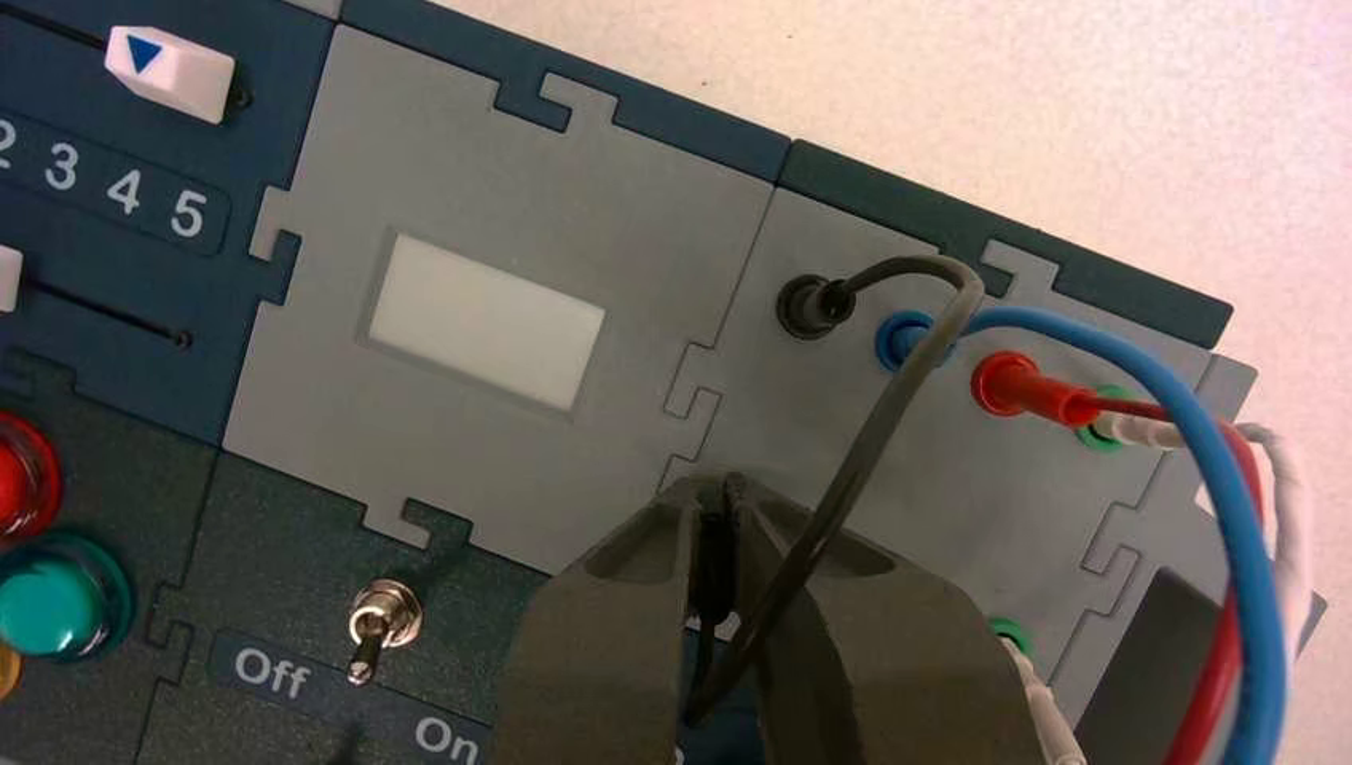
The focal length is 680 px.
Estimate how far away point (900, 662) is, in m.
0.07
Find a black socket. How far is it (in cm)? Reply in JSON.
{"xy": [810, 305], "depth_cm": 14.0}
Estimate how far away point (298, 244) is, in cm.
14.5
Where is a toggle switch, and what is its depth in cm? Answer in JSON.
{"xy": [383, 623], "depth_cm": 14.8}
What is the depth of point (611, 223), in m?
0.14
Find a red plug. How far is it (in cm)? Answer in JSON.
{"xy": [1013, 384], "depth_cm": 13.7}
